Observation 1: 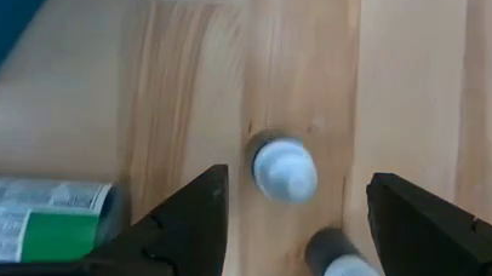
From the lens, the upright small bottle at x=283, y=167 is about 13 centimetres away.
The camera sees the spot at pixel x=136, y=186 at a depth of 14 centimetres.
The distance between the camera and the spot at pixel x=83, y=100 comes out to 14 centimetres.
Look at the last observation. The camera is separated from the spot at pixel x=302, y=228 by 15 centimetres.
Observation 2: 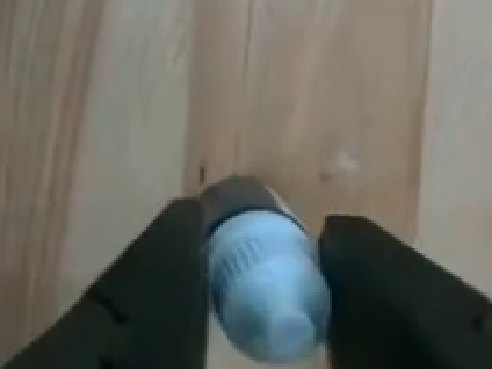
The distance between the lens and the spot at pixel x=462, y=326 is 7 centimetres.
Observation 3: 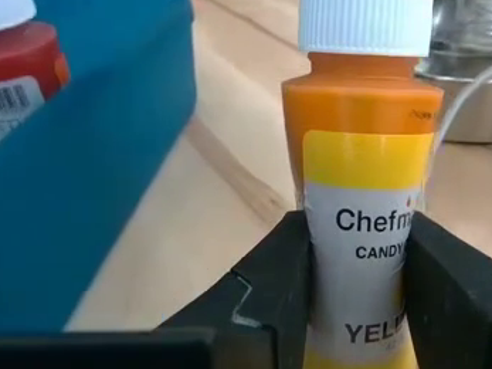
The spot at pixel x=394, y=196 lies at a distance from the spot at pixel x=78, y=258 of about 12 centimetres.
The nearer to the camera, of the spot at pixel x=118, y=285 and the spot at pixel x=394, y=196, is the spot at pixel x=394, y=196.
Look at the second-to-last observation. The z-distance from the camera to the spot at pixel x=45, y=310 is 13 centimetres.
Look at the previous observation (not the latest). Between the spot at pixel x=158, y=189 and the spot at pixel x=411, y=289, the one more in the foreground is the spot at pixel x=411, y=289.
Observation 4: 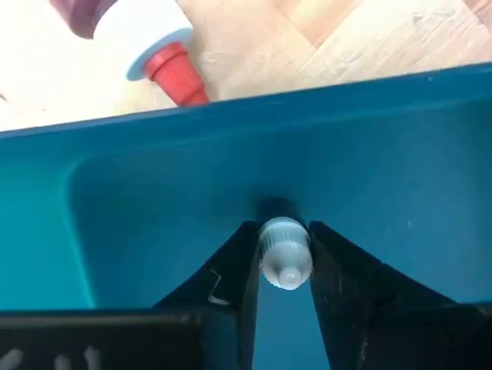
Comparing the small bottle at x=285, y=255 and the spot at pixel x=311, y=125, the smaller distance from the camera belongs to the small bottle at x=285, y=255.
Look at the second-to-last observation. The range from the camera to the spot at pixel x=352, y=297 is 9 centimetres.
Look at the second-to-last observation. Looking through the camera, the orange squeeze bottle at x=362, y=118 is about 8 centimetres away.
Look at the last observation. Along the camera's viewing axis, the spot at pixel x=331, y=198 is 13 centimetres out.
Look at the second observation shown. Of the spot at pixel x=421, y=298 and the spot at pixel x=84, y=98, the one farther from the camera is the spot at pixel x=84, y=98.
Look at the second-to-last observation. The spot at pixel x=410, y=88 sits 8 centimetres from the camera.
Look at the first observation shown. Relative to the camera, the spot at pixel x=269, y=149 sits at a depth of 13 centimetres.
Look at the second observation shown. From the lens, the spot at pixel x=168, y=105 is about 13 centimetres away.
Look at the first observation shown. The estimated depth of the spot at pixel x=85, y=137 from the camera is 14 centimetres.
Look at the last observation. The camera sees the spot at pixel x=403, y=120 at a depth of 12 centimetres.
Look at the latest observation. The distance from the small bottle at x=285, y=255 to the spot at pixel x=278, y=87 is 6 centimetres.
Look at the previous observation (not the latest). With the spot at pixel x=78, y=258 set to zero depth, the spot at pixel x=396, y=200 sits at -8 centimetres.
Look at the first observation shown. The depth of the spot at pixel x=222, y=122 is 14 centimetres.
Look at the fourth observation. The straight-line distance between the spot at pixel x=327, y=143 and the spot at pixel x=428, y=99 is 4 centimetres.
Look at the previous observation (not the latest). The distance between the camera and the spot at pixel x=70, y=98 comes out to 15 centimetres.
